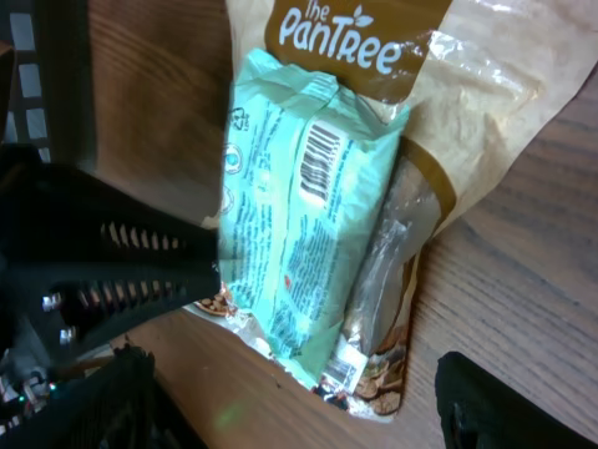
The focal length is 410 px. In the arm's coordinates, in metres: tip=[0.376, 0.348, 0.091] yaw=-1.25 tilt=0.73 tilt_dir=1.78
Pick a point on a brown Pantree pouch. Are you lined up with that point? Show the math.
Brown Pantree pouch: pixel (481, 61)
Where the gripper would land, going straight down: (465, 248)
Gap right in the image ≈ 0.000 m
Gap up in the image ≈ 0.070 m
Image right, in the arm's axes = (cos(yaw), sin(yaw)) = (cos(-1.25), sin(-1.25)) = (0.315, -0.949)
Image up, in the arm's axes = (-sin(yaw), cos(yaw)) = (0.949, 0.315)
Move = gap right · image right + gap up · image up = 0.000 · (0.315, -0.949) + 0.070 · (0.949, 0.315) = (0.066, 0.022) m
New position = tip + move = (0.376, 0.348) + (0.066, 0.022) = (0.442, 0.370) m
Distance to move = √(0.066² + 0.022²) = 0.070 m
Lined up (within 0.02 m)? 0.070 ≥ 0.02, so no
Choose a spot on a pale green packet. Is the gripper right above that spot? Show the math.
Pale green packet: pixel (310, 144)
Where the gripper would land, going straight down: (465, 248)
Gap right in the image ≈ -0.040 m
Gap up in the image ≈ 0.043 m
Image right, in the arm's axes = (cos(yaw), sin(yaw)) = (cos(-1.25), sin(-1.25)) = (0.315, -0.949)
Image up, in the arm's axes = (-sin(yaw), cos(yaw)) = (0.949, 0.315)
Move = gap right · image right + gap up · image up = -0.040 · (0.315, -0.949) + 0.043 · (0.949, 0.315) = (0.028, 0.052) m
New position = tip + move = (0.376, 0.348) + (0.028, 0.052) = (0.404, 0.400) m
Distance to move = √(0.028² + 0.052²) = 0.059 m
Lined up (within 0.02 m)? 0.059 ≥ 0.02, so no
